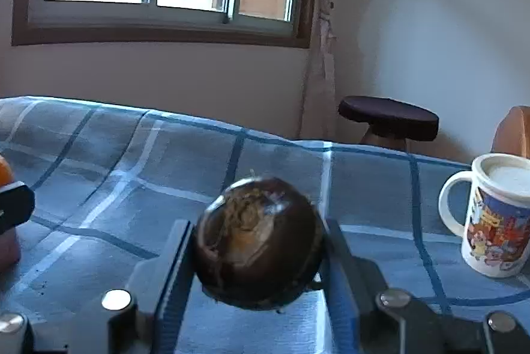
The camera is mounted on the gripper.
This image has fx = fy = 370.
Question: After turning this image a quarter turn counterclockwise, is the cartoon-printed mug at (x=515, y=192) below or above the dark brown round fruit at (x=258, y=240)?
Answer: above

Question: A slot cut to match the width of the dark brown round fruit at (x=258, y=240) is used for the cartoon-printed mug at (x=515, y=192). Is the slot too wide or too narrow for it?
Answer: too narrow

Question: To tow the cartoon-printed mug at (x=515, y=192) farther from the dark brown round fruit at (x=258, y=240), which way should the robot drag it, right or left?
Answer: right

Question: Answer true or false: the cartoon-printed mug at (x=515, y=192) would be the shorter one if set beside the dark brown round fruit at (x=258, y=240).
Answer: false

